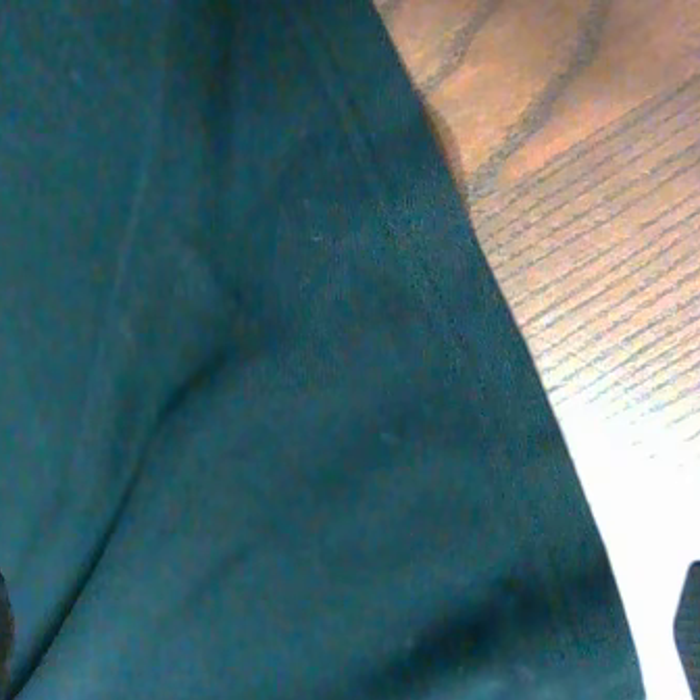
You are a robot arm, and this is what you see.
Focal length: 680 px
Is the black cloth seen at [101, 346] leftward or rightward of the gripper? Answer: Left.
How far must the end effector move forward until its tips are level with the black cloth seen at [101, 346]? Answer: 11cm.
